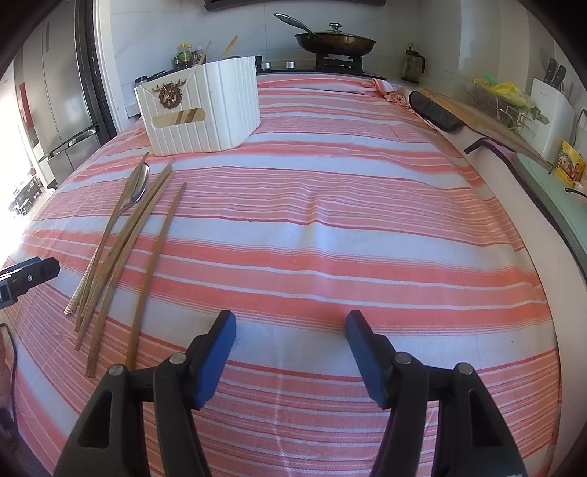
<question>How far is pixel (x=221, y=420) from where the picture was taken?
a: 5.5 cm b: 8.6 cm</question>
<answer>b</answer>
<question>how far away is pixel (x=355, y=347) from pixel (x=322, y=389)
a: 5.5 cm b: 0.7 cm c: 1.4 cm d: 2.8 cm</question>
<answer>d</answer>
<question>How far away from the viewer does pixel (x=322, y=389) sit?
a: 13.7 cm b: 19.3 cm c: 9.7 cm</question>
<answer>c</answer>
<question>From the camera, how far is pixel (x=327, y=246)?
a: 7.8 cm b: 15.5 cm c: 31.0 cm d: 61.8 cm</question>
<answer>b</answer>
<question>Relative to the camera, is pixel (x=355, y=347) nearer than pixel (x=311, y=224)?
a: No b: Yes</question>
<answer>b</answer>
<question>Now find how far pixel (x=327, y=246) is from pixel (x=311, y=224).
a: 8.1 cm b: 14.9 cm c: 2.4 cm d: 4.4 cm</question>
<answer>c</answer>
<question>Measure pixel (x=221, y=420) to pixel (x=155, y=300), straight line.
a: 8.8 cm b: 19.1 cm</question>
<answer>a</answer>
<question>Distance of pixel (x=155, y=300) from the lens?
a: 4.3 cm b: 13.0 cm c: 7.5 cm</question>
<answer>b</answer>
